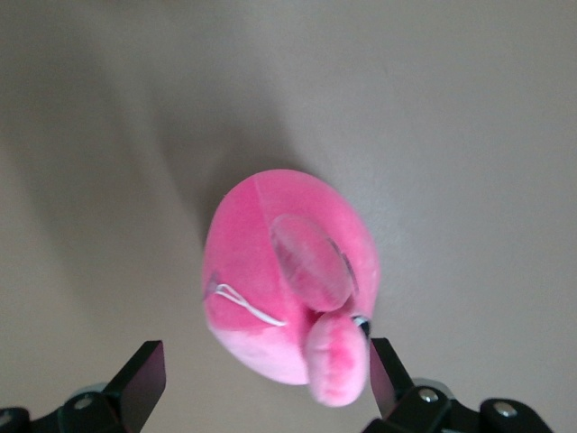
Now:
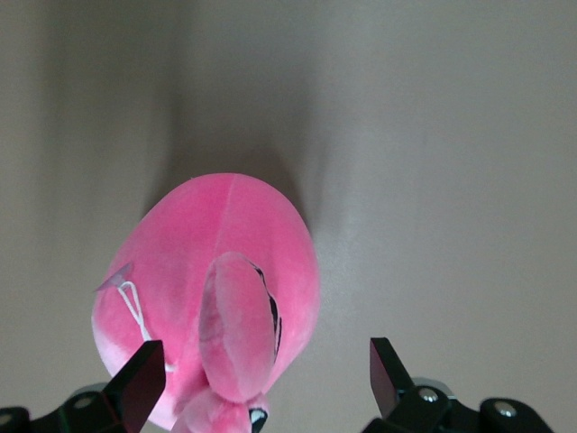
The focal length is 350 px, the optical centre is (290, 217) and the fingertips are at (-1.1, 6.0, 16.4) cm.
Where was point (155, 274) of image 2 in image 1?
[237, 268]
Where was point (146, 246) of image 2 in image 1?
[220, 255]
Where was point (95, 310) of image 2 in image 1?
[209, 320]
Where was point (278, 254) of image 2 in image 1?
[315, 210]
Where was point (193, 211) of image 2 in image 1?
[239, 213]
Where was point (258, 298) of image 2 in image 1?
[311, 230]
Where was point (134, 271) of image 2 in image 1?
[221, 275]
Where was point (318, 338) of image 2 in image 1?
[390, 271]
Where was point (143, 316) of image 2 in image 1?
[245, 299]
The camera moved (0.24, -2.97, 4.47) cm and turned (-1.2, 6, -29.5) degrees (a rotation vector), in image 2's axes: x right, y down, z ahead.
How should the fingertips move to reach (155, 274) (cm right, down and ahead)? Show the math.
Same point in image 1: (237, 268)
Lens distortion: small
Without the rotation = (237, 268) rotated by (1.2, -6, 29.5) degrees = (183, 219)
Parallax in y = 219 − 274 = -55 px
Pixels from centre = 219 − 217 = 2 px
Depth = (focal length × move down − pixels from centre × move ahead) / parallax = (350 × (-2.97) − 2 × 4.47) / (-55) = (-1039.5 − 8.94) / (-55) = -1048.44 / (-55) = 19.1 cm
Right of the camera = (x − centre x) × depth / focal length = (155 − 290) × 19.1 / 350 = -7.4 cm
Down from the camera = (y − centre y) × depth / focal length = (274 − 217) × 19.1 / 350 = 3.1 cm
From the fingertips = (right, down, depth) − fingertips = (-7.4, 3.1, 19.1) − (-1.1, 6.0, 16.4) = (-6.3, -2.9, 2.7) cm
Between the fingers? no
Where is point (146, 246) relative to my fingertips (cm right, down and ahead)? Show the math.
Same point in image 1: (220, 255)
Lens distortion: small
Without the rotation = (220, 255) rotated by (1.2, -6, 29.5) degrees = (174, 199)
Parallax in y = 199 − 246 = -47 px
Pixels from centre = 199 − 217 = -18 px
Depth = (focal length × move down − pixels from centre × move ahead) / parallax = (350 × (-2.97) − (-18) × 4.47) / (-47) = (-1039.5 − (-80.46)) / (-47) = -959.04 / (-47) = 20.4 cm
Right of the camera = (x − centre x) × depth / focal length = (146 − 290) × 20.4 / 350 = -8.4 cm
Down from the camera = (y − centre y) × depth / focal length = (246 − 217) × 20.4 / 350 = 1.7 cm
From the fingertips = (right, down, depth) − fingertips = (-8.4, 1.7, 20.4) − (-1.1, 6.0, 16.4) = (-7.3, -4.3, 4.0) cm
Between the fingers? no
